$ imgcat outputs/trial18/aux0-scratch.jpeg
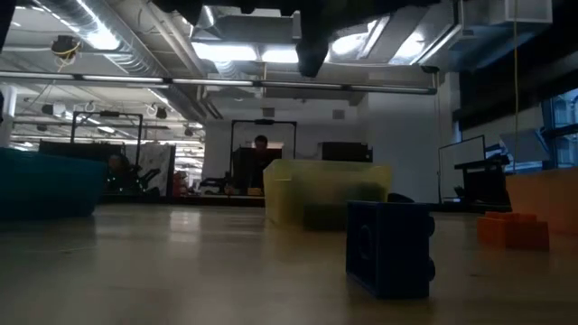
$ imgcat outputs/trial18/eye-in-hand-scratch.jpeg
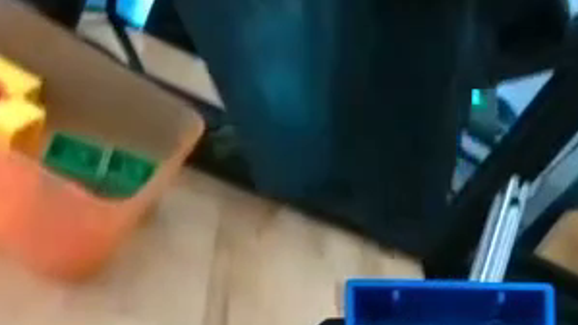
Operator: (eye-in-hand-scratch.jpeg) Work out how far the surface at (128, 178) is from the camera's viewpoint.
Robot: The camera is 411 millimetres from the surface at (128, 178).
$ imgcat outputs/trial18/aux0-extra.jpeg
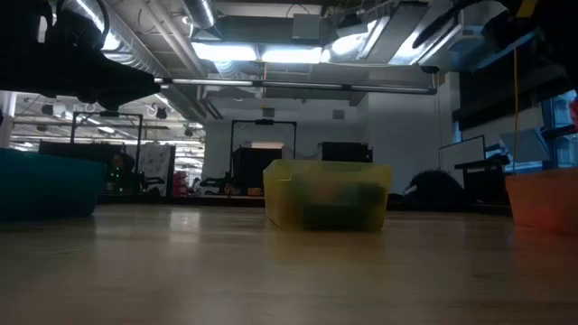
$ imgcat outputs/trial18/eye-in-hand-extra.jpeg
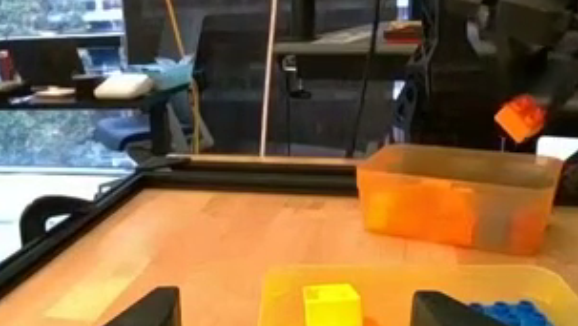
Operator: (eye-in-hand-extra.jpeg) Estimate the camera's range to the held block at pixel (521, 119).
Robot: Somewhere near 564 millimetres.
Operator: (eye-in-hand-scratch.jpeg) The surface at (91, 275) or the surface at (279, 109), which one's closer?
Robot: The surface at (279, 109).
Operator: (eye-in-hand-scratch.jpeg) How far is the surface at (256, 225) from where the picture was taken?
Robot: Somewhere near 470 millimetres.
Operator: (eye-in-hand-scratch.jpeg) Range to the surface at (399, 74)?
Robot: 127 millimetres from the camera.
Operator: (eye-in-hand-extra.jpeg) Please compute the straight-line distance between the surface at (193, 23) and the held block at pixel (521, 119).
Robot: That's roughly 2733 millimetres.
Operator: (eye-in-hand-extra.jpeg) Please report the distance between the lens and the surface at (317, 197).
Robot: About 763 millimetres from the camera.
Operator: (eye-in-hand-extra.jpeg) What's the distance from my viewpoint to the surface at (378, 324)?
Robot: That's 405 millimetres.
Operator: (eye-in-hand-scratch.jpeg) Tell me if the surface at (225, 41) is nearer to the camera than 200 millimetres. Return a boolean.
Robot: True
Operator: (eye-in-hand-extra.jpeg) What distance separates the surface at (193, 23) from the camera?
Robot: Estimated at 3126 millimetres.
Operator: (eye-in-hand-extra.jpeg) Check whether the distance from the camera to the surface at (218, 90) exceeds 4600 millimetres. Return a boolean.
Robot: False
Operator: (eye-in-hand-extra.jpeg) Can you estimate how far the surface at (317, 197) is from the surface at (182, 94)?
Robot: Around 1894 millimetres.
